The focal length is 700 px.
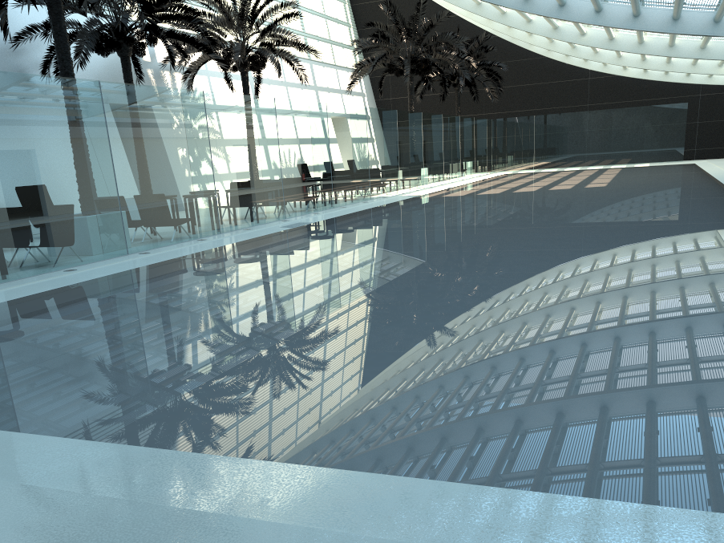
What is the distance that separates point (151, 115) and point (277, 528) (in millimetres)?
11072

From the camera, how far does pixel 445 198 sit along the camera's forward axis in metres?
21.2

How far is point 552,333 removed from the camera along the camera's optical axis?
521 cm

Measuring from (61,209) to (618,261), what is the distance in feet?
25.2

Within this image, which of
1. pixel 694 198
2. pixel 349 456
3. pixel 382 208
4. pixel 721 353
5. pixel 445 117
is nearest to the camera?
pixel 349 456

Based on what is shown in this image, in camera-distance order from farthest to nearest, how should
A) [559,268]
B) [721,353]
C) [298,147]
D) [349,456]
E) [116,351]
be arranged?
[298,147], [559,268], [116,351], [721,353], [349,456]

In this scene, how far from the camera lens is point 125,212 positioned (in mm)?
11709

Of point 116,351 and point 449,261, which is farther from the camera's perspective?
point 449,261

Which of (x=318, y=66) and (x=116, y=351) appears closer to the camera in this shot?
(x=116, y=351)

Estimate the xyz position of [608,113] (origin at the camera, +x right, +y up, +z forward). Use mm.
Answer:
(12049, 7569, 36378)

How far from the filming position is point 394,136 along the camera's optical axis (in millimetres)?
24092

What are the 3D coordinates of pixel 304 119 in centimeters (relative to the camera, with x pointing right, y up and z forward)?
(-141, 363, 1791)

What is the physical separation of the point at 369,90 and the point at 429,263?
3393 cm

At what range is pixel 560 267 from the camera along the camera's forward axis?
8.05 meters

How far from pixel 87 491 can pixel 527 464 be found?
1939mm

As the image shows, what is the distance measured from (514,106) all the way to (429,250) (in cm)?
3102

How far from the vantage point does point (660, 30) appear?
19.4 m

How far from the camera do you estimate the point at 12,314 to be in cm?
733

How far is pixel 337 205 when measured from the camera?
19.8 meters

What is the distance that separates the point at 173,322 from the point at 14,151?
4.83 meters

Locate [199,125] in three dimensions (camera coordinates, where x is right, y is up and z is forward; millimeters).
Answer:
(-3059, 2688, 13754)

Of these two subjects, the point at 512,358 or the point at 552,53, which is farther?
the point at 552,53

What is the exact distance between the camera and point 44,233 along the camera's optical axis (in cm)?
1010
